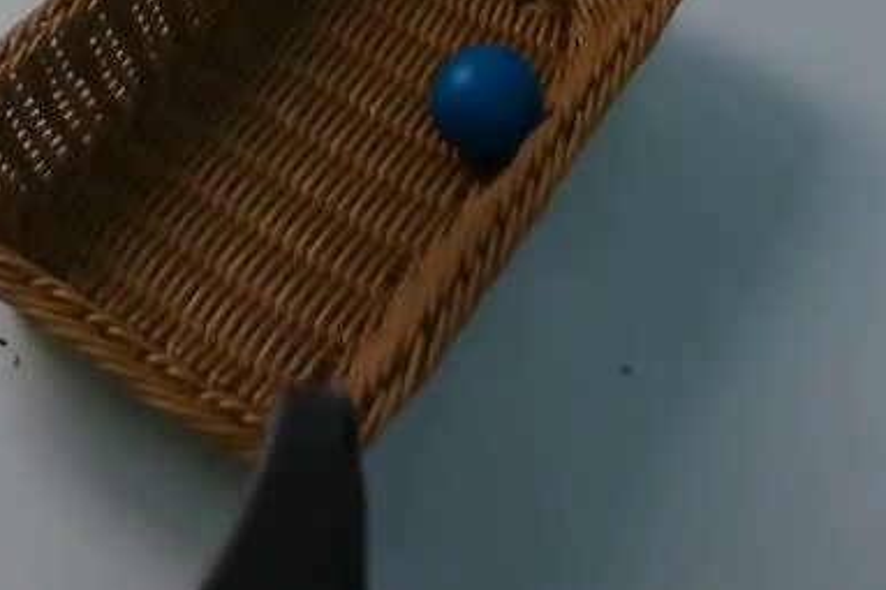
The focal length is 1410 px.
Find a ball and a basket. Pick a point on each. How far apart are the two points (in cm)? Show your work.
Ball: pixel (486, 100), depth ≈ 53.2 cm
Basket: pixel (77, 89), depth ≈ 53.7 cm
Gap in the image plane ≈ 15.5 cm
Depth gap = 53.7 - 53.2 = 0.5 cm
Total distance = √(gap in the image plane² + depth gap²) = √(15.5² + 0.5²) = 15.5 cm
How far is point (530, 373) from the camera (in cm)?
51.3
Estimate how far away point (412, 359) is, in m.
0.44
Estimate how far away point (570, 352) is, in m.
0.52
